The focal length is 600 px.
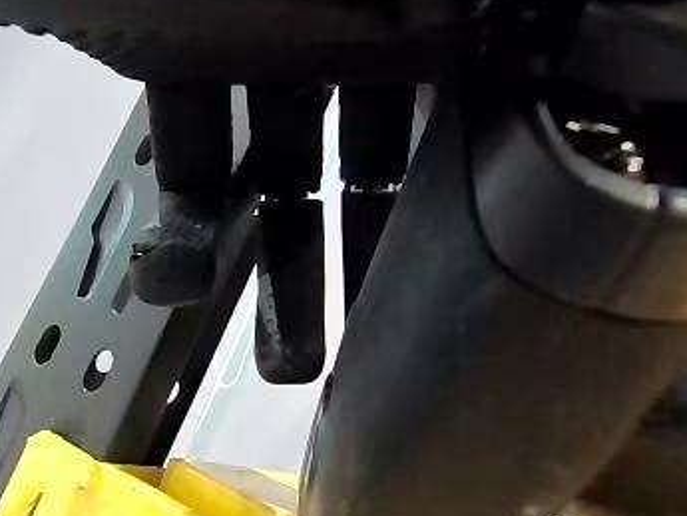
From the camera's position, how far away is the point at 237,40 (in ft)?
0.218

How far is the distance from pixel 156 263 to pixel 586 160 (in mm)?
73

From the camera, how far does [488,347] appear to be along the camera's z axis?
6.7cm

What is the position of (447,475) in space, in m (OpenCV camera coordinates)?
(0.013, 0.027, 0.078)

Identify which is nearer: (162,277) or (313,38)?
(313,38)

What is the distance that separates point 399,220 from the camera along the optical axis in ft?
0.234

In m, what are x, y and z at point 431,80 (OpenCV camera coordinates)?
(0.011, -0.022, 0.072)

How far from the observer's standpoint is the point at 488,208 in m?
0.060

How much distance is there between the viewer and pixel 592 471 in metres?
0.075

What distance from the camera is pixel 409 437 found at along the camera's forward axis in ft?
0.252

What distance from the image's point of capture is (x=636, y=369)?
66 mm

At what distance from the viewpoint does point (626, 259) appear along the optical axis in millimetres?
57

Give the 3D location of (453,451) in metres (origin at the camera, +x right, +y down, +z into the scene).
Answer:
(0.013, 0.023, 0.076)

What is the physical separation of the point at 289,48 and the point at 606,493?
0.221 ft

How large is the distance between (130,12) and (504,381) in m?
0.055

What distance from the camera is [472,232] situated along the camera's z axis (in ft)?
0.203

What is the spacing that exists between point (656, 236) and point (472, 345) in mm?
22

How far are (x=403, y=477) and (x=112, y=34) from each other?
6.4 centimetres

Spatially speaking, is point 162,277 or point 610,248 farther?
point 162,277
